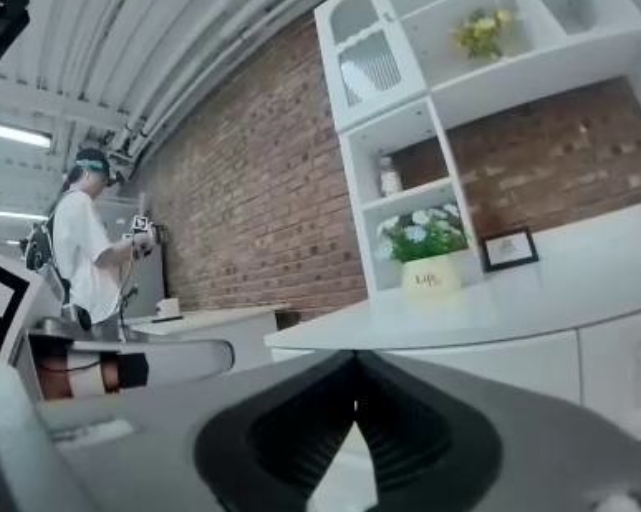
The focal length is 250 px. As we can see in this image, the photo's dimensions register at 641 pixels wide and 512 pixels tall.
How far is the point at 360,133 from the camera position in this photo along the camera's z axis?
0.700 metres

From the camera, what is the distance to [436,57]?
0.696 metres

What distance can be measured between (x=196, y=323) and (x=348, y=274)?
641 mm

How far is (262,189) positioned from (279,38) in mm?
1110

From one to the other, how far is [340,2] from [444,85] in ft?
2.068

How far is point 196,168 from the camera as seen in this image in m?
1.879

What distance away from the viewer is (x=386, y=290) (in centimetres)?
68.8

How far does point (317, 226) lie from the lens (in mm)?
1173

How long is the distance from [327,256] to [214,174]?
113.4 centimetres

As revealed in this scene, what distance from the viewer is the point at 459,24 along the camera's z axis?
53.8cm

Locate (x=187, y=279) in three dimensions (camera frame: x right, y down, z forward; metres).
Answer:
(-1.057, 0.199, 1.939)

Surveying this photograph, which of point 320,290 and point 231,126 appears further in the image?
point 231,126

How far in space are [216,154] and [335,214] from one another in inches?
45.94

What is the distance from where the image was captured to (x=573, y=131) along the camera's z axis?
1.716ft

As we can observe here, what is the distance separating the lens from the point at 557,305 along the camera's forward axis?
0.193 meters

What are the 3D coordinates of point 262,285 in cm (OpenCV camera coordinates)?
(-32.2, 16.7, 140.3)

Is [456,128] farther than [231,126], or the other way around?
[231,126]

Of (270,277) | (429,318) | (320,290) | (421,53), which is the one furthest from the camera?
(270,277)

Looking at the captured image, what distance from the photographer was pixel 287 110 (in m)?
1.288

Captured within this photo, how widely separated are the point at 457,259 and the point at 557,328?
32.2 cm

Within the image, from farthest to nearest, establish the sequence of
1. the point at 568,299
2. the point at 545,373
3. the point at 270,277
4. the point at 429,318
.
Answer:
1. the point at 270,277
2. the point at 429,318
3. the point at 568,299
4. the point at 545,373

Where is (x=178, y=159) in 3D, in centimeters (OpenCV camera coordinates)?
(-134.8, -85.2, 211.1)
